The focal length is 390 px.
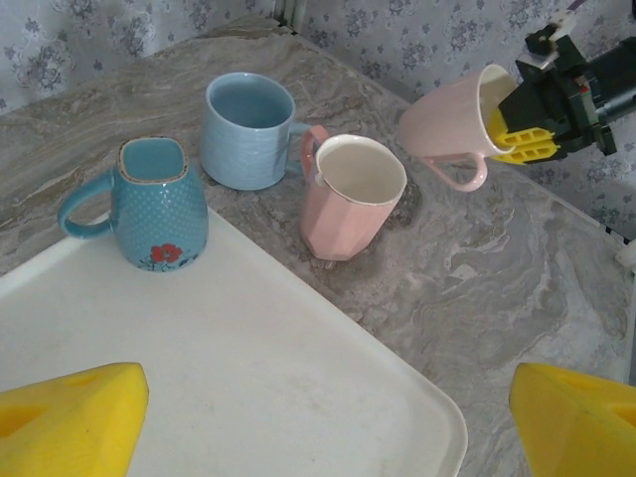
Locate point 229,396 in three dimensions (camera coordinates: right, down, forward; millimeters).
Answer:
(-75, 126, 312)

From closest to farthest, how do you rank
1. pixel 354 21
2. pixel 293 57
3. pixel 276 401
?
pixel 276 401 < pixel 293 57 < pixel 354 21

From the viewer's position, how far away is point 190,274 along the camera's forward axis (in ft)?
1.188

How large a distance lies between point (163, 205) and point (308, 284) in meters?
0.149

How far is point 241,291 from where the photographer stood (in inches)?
14.35

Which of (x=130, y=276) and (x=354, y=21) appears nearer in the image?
(x=130, y=276)

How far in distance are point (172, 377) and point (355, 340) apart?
0.525ft

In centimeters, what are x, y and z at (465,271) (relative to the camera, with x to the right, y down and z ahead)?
(16.5, 3.8, 44.9)

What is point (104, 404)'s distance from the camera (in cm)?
7.7

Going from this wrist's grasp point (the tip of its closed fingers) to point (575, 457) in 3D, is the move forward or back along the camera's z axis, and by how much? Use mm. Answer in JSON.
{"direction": "back", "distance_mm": 22}

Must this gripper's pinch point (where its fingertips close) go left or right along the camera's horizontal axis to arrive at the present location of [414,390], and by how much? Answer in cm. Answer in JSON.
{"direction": "right", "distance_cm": 8.2}

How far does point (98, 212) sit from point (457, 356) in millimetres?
381

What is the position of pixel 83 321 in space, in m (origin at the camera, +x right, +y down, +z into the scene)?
(-0.195, 0.067, 0.316)

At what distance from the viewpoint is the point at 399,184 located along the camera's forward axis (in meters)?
0.341

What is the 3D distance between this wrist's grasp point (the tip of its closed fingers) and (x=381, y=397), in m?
0.273

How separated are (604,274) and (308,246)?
400 mm

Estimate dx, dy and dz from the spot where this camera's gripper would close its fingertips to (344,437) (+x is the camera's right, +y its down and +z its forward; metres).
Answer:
(0.016, 0.126, 0.222)

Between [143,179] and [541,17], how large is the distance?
552mm

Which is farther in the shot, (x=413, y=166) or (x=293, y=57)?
(x=293, y=57)

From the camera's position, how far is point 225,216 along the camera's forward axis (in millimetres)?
412

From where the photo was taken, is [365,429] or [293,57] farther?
[293,57]

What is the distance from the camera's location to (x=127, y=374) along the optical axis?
0.282 feet

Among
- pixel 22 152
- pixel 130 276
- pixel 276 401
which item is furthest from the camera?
pixel 22 152

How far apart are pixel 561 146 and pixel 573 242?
0.234 m

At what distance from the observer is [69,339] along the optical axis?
30.6cm

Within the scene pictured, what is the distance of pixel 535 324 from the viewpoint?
43.2cm

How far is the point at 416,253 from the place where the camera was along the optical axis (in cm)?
44.7
